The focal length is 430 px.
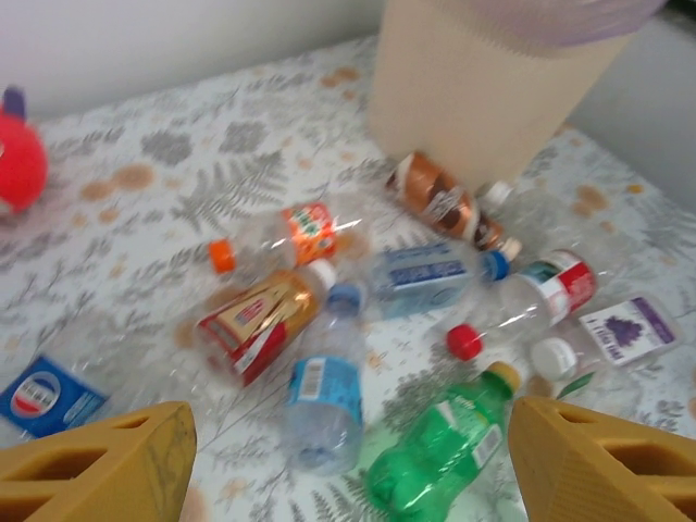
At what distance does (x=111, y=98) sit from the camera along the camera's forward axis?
57.5 cm

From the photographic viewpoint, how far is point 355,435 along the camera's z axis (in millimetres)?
298

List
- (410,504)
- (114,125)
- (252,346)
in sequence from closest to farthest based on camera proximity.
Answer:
(410,504) < (252,346) < (114,125)

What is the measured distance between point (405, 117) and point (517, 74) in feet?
0.473

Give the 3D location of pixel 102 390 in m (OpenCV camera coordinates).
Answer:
(-0.194, 0.105, 0.342)

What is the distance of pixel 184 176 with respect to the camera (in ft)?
1.587

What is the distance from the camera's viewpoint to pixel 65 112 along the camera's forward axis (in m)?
0.548

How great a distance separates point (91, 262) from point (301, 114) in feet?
1.069

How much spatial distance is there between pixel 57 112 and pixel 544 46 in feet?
1.856

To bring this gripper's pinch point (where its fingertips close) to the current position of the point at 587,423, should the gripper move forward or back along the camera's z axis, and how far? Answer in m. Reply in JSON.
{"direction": "back", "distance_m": 0.017}

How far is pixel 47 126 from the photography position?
19.29 inches

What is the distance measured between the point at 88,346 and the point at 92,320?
25 mm

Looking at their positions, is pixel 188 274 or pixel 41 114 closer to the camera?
pixel 188 274

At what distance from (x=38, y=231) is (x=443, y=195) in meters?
0.409

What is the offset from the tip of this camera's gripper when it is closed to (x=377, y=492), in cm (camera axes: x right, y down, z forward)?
(2.2, 12.8, 20.6)

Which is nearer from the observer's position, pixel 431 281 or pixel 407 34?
pixel 431 281

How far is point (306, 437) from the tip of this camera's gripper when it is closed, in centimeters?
21.5

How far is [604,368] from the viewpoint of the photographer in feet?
1.247

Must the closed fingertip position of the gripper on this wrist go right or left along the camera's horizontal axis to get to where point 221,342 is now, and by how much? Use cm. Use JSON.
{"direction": "left", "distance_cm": 9.4}

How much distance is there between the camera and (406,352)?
0.408m

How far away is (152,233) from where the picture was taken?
0.434 meters

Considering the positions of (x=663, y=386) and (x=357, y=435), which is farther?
(x=663, y=386)

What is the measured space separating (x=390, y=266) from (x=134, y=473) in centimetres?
33.0

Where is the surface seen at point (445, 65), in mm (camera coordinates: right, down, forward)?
(100, -192, 419)

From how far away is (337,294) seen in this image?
0.398 m

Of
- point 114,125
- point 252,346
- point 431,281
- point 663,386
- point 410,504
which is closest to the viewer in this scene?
point 410,504

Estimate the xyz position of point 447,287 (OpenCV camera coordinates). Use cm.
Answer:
(9.7, 2.5, 40.0)
